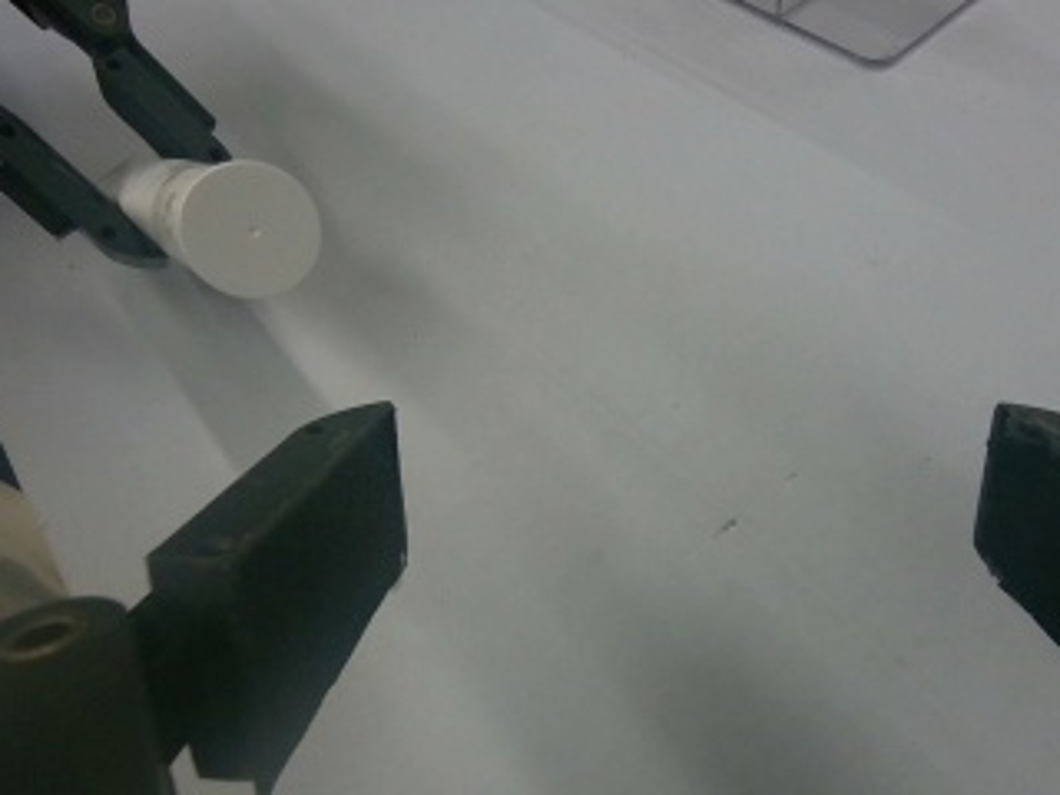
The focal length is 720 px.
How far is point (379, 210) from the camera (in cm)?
22.2
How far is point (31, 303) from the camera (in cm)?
22.2
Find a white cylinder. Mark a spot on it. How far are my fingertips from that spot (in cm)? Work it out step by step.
Where the fingertips would meet: at (684, 438), depth ≈ 11.2 cm
White cylinder: at (226, 213), depth ≈ 13.9 cm
Ahead = object depth - fingertip depth = 13.9 - 11.2 = 2.7 cm
Right of the fingertips ≈ -8.7 cm
Down from the fingertips ≈ -4.2 cm
Total distance = √(ahead² + right² + down²) = √(2.7² + (-8.7)² + (-4.2)²) = 10.0 cm
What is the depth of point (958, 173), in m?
0.199
